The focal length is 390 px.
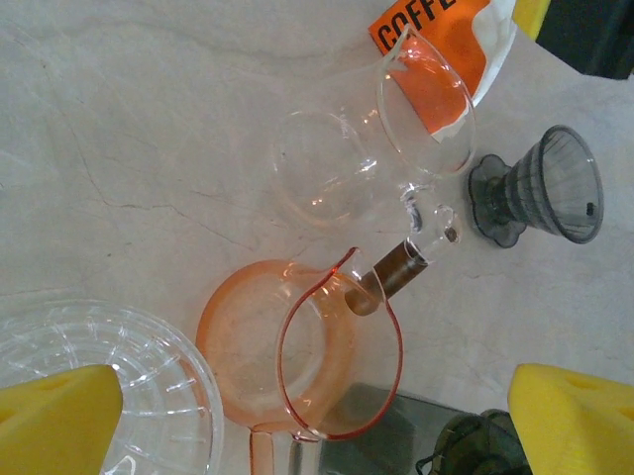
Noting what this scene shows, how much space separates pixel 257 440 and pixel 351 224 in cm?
16.6

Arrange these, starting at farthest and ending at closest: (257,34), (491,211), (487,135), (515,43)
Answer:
(515,43), (487,135), (491,211), (257,34)

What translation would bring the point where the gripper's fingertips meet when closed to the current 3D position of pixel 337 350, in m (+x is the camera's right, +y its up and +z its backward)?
(0.018, -0.046, -0.190)

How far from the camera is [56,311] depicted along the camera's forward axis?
198 mm

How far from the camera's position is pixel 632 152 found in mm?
631

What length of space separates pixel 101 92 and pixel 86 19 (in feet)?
0.147

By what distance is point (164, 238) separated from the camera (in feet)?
0.762

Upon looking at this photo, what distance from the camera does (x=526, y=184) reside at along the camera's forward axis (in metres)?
0.328

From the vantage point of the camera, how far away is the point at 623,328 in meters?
0.524

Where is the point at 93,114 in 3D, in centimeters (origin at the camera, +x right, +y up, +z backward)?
(-12.5, 7.2, -22.1)

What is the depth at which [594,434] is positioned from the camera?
0.218 feet

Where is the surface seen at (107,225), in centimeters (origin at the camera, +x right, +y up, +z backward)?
(-11.4, 0.8, -21.7)

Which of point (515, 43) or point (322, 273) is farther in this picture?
point (515, 43)

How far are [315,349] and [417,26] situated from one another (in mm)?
267

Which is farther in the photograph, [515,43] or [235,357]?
[515,43]

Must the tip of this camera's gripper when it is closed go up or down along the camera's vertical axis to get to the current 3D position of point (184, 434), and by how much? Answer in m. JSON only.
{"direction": "down", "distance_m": 0.073}

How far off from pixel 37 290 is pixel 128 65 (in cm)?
14.1

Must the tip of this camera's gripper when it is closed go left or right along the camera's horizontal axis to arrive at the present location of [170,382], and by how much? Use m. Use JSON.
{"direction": "left", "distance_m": 0.078}

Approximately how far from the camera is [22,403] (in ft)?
0.233

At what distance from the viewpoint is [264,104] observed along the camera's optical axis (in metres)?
0.281

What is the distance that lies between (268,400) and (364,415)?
0.077m

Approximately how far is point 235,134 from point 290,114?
0.050m

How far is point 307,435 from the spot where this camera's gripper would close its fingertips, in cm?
10.7

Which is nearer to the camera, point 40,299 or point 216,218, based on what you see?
point 40,299

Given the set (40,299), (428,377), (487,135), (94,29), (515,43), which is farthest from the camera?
(515,43)

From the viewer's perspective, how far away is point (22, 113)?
0.203 metres

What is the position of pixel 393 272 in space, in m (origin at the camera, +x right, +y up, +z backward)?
(0.048, -0.020, -0.227)
